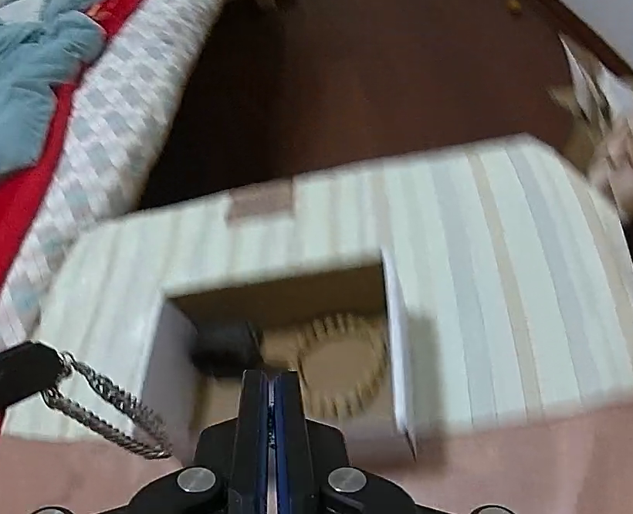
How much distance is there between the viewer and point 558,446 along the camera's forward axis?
0.265 metres

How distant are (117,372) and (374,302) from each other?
9.70 inches

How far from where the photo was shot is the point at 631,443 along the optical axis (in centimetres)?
24.7

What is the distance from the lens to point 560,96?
33.09 inches

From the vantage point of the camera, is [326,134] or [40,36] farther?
[326,134]

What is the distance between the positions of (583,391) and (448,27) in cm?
153.9

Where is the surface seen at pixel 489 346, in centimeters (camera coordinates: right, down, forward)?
(12.6, 6.4, 32.5)

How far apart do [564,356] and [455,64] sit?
1.263 meters

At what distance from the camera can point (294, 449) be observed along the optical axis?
0.089 m

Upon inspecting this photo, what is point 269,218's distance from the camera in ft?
1.567

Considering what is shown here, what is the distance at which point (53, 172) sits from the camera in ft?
2.141

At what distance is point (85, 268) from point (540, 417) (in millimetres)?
498

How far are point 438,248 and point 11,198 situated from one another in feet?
1.971

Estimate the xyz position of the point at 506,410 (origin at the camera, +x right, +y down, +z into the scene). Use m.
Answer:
(0.130, 0.103, 0.293)

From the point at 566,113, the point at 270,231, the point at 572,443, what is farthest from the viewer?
the point at 566,113

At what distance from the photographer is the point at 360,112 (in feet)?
4.344

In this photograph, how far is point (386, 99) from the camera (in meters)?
1.328

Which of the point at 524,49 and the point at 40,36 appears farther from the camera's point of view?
the point at 524,49

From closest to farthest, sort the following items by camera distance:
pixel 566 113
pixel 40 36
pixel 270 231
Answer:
pixel 270 231 → pixel 40 36 → pixel 566 113

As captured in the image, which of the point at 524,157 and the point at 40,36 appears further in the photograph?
the point at 40,36

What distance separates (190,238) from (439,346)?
0.288 meters

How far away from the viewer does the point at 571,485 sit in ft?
0.808

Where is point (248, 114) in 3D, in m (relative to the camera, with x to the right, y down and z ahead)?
(-0.215, -0.467, 1.500)
